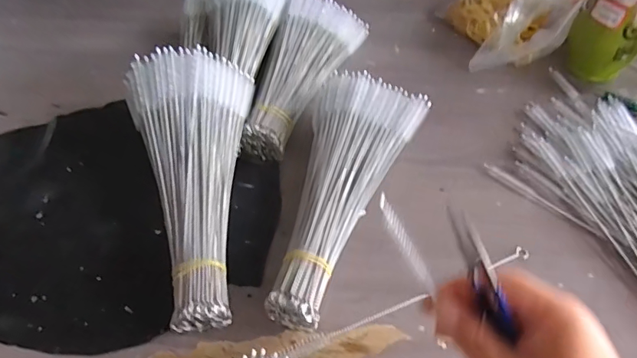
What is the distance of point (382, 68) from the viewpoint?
1.885ft

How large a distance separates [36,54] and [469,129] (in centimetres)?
56.0

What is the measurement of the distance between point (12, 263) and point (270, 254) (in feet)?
0.75

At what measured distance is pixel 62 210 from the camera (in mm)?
452

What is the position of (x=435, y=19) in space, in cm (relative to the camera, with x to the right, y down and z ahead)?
(16.5, -22.4, 65.4)

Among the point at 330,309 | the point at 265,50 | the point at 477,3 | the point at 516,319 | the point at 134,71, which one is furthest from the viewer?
the point at 477,3

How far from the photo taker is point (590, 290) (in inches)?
15.34

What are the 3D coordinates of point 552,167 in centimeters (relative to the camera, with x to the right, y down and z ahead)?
(22.9, -1.1, 45.7)

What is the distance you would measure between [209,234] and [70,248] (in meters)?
0.14

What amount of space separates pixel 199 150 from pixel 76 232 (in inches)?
5.65

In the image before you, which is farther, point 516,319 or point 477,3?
point 477,3

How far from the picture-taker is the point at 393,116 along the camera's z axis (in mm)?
455

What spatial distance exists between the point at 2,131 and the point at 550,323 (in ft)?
1.90

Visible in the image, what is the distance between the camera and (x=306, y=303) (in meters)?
0.34

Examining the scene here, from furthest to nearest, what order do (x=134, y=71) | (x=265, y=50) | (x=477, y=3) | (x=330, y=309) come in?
1. (x=477, y=3)
2. (x=265, y=50)
3. (x=134, y=71)
4. (x=330, y=309)

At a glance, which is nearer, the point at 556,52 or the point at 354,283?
the point at 354,283

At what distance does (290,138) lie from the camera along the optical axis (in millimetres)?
500

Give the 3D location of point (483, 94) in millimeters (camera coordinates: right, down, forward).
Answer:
(196, -100, 553)

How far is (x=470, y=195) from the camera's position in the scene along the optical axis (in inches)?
17.89

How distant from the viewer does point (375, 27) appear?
0.65 metres

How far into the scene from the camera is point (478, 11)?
616 millimetres

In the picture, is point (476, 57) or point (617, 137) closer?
point (617, 137)

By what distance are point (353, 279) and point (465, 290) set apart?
0.498 ft
